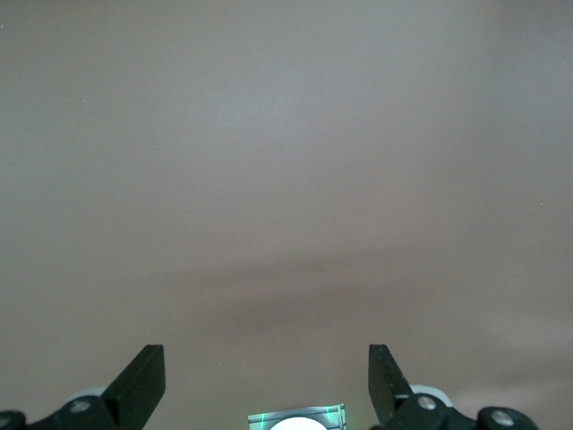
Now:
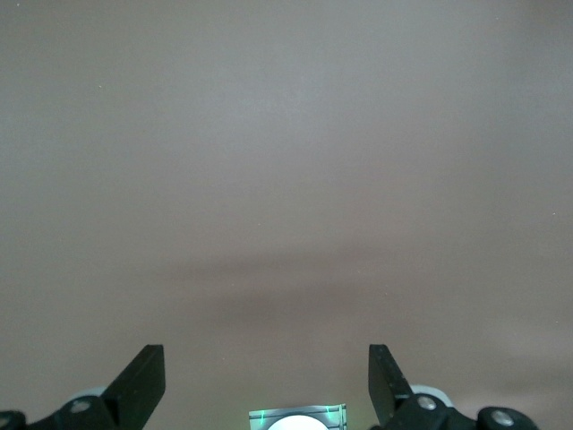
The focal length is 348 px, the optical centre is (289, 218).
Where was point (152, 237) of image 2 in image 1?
[144, 247]
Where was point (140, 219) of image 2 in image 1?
[131, 229]
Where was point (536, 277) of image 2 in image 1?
[528, 268]
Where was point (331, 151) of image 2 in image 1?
[316, 153]
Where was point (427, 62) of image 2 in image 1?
[405, 60]
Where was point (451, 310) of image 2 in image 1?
[445, 305]
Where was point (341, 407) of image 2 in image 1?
[340, 407]
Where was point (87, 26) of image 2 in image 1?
[71, 44]
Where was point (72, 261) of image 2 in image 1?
[67, 273]
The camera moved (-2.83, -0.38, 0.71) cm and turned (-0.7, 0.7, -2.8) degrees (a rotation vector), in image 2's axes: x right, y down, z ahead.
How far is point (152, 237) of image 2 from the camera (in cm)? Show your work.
Match in image 1: (144, 247)
Lens distortion: small
Without the rotation = (144, 247) rotated by (0.7, -0.7, 2.8) degrees = (138, 236)
Shift in x = 138 - 152 = -14 px
Pixels from centre = 138 - 289 = -151 px
Depth = (focal length × move right - pixels from centre × move ahead) / shift = (348 × (-2.83) - (-151) × 0.71) / (-14) = (-984.84 - (-107.21)) / (-14) = -877.63 / (-14) = 62.7 cm
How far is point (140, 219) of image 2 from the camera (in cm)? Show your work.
Match in image 1: (131, 229)
Lens distortion: small
Without the rotation = (131, 229) rotated by (0.7, -0.7, 2.8) degrees = (126, 217)
Shift in x = 126 - 140 = -14 px
Pixels from centre = 126 - 289 = -163 px
Depth = (focal length × move right - pixels from centre × move ahead) / shift = (348 × (-2.83) - (-163) × 0.71) / (-14) = (-984.84 - (-115.73)) / (-14) = -869.11 / (-14) = 62.1 cm
